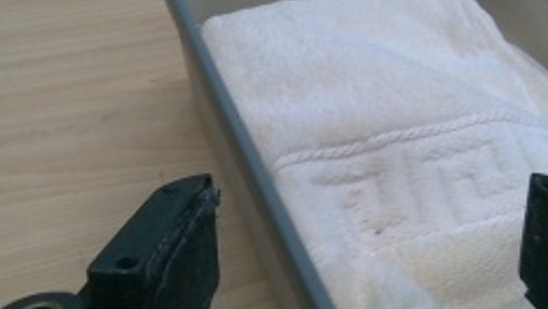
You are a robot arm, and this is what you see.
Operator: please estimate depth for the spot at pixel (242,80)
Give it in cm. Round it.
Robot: Around 23 cm.
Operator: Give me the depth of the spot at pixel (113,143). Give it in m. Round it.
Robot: Around 0.29 m.
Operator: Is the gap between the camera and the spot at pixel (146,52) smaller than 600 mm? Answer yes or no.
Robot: Yes.
